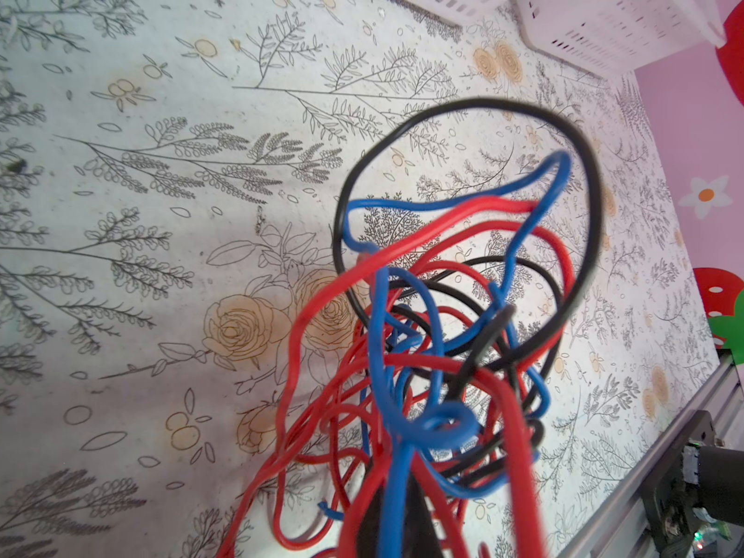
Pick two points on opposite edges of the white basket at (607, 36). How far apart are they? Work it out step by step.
Physical size: about 19.8 cm
Edge pixels: (523, 39), (725, 39)
Size in the image = 725 - 523 = 202 px
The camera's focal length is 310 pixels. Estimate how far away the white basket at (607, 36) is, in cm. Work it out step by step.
Distance = focal length * physical size / size in the image = 310 * 19.8 / 202 = 30.4 cm
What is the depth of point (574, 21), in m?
0.278
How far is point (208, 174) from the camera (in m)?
0.135
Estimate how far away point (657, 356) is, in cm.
35.3
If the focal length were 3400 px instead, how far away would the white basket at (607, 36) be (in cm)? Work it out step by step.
Distance = focal length * physical size / size in the image = 3400 * 19.8 / 202 = 333.3 cm
